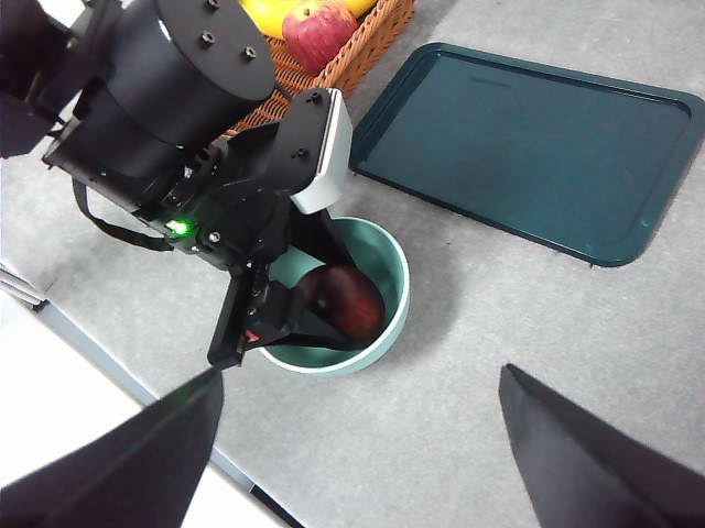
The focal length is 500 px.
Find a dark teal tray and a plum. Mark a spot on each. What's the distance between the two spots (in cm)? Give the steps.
Dark teal tray: at (529, 144), depth ~ 41.1 cm
Plum: at (350, 303), depth ~ 32.8 cm
Gap in the image plane ~ 19.2 cm
Depth gap = 41.1 - 32.8 = 8.3 cm
Total distance = sqrt(gap in the image plane**2 + depth gap**2) = sqrt(19.2**2 + 8.3**2) = 20.9 cm
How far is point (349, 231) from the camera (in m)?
0.362
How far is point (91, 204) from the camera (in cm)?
55.4
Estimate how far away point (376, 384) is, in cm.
35.8
